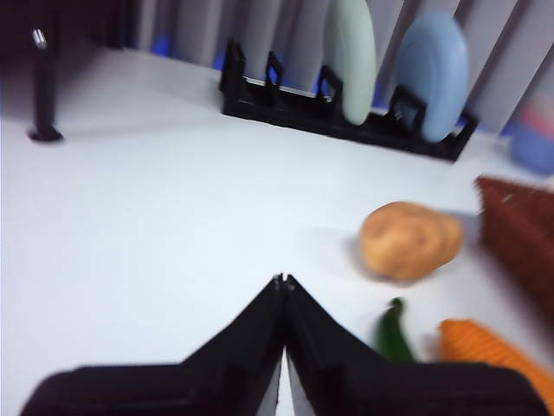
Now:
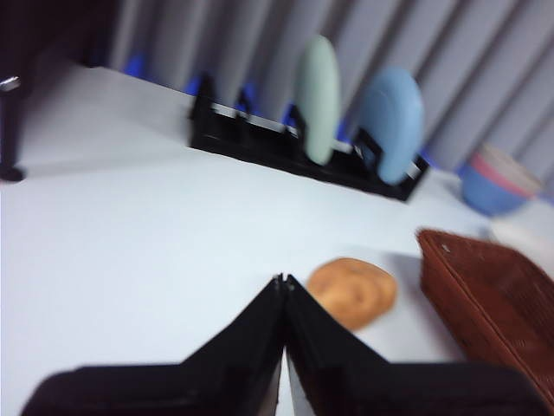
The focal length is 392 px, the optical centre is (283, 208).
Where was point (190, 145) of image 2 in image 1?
[221, 112]
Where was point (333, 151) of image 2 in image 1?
[371, 114]
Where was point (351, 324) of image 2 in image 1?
[412, 271]
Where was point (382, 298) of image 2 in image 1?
[446, 242]
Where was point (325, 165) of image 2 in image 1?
[364, 127]
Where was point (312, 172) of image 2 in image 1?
[352, 135]
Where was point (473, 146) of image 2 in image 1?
[521, 103]
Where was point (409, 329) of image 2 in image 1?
[475, 282]
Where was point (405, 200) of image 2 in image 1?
[454, 160]
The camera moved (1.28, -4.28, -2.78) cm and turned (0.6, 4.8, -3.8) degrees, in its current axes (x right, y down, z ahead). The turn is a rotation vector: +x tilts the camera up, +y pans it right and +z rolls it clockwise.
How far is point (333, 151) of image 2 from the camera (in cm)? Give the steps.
In image 1: (371, 114)
Lens distortion: small
With the camera's turn undone = (371, 114) rotated by (-0.6, -4.8, 3.8) degrees = (343, 125)
Disparity in y = 125 - 151 = -26 px
Pixels from centre = 125 - 208 = -83 px
Depth = (focal length * move down - pixels from centre * move ahead) / disparity = (392 * (-4.28) - (-83) * (-2.78)) / (-26) = (-1677.76 - 230.74) / (-26) = -1908.5 / (-26) = 73.4 cm
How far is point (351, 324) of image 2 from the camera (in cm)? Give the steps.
In image 1: (412, 271)
Lens distortion: small
With the camera's turn undone = (412, 271) rotated by (-0.6, -4.8, 3.8) degrees = (372, 281)
Disparity in y = 281 - 324 = -43 px
Pixels from centre = 281 - 208 = 73 px
Depth = (focal length * move down - pixels from centre * move ahead) / disparity = (392 * (-4.28) - 73 * (-2.78)) / (-43) = (-1677.76 - (-202.94)) / (-43) = -1474.82 / (-43) = 34.3 cm
